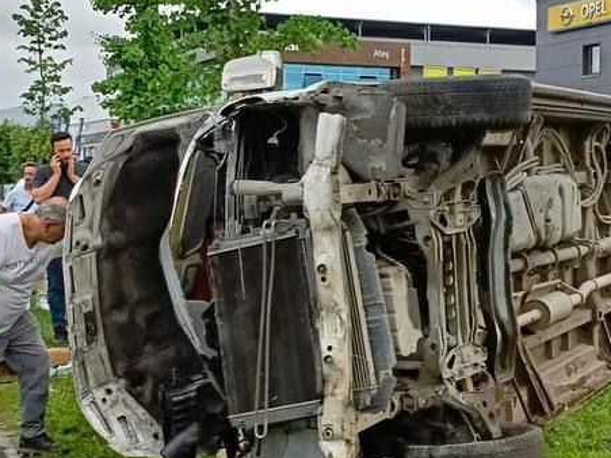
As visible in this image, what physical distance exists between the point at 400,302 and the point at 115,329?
5.01 ft

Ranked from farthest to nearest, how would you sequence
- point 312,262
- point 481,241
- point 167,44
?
point 167,44, point 481,241, point 312,262

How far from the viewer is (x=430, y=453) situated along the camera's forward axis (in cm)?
512

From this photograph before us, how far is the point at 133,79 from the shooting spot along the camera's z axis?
10576 millimetres

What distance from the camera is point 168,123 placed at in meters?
5.79

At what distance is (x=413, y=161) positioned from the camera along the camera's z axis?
5588mm

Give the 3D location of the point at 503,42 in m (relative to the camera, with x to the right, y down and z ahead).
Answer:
(11.13, -10.48, 63.50)

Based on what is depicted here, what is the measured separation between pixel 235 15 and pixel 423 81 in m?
6.01

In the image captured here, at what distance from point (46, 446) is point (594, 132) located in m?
4.20

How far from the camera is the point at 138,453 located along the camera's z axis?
5482mm

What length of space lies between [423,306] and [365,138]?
3.22 feet

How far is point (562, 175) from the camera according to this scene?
23.5 feet

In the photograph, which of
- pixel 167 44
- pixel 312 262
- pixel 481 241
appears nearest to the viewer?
pixel 312 262

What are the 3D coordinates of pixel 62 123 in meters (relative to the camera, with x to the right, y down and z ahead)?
(-3.43, -1.49, 16.31)

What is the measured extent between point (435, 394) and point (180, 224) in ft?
4.70

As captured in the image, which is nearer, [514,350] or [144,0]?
[514,350]

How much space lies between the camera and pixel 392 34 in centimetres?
5980

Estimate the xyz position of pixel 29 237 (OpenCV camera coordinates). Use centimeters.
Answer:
(-146, 5, 612)

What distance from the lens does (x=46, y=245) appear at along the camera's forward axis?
21.0 feet

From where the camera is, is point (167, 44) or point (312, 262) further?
point (167, 44)

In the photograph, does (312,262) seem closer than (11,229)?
Yes

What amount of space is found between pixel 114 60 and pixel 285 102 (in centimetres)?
595

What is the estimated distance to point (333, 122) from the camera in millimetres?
4875
